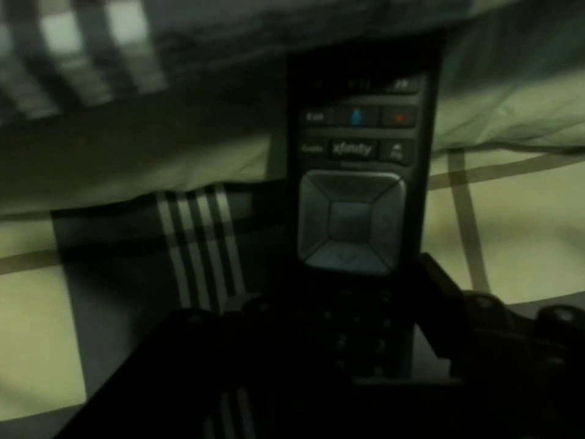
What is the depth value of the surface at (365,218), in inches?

6 in

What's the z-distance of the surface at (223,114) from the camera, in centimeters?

18 cm

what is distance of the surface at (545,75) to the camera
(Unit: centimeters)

19 cm

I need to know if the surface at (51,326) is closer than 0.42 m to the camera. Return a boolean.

true

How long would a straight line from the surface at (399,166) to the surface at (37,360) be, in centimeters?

21 cm

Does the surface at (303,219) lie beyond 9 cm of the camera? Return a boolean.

true

